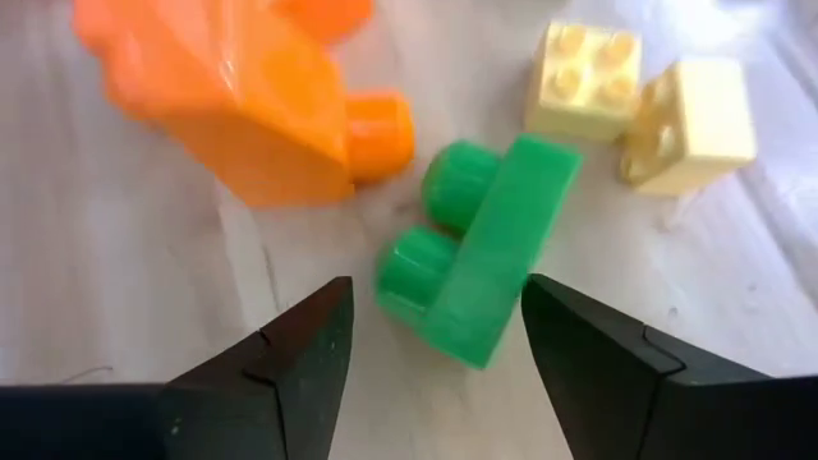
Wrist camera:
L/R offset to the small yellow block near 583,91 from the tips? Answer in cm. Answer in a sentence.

With respect to the gripper tips, the lateral displacement of the small yellow block near 583,91 is 4.6 cm right.

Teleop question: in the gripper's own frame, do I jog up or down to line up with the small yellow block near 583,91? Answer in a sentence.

In the gripper frame, the vertical direction toward the small yellow block near 583,91 is up.

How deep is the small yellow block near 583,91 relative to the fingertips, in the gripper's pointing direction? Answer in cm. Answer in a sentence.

The remaining forward travel before the fingers are even with the small yellow block near 583,91 is 4.4 cm.

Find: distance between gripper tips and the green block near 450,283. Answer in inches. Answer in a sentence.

From the end effector fingertips to the green block near 450,283 it is 0.2 in.

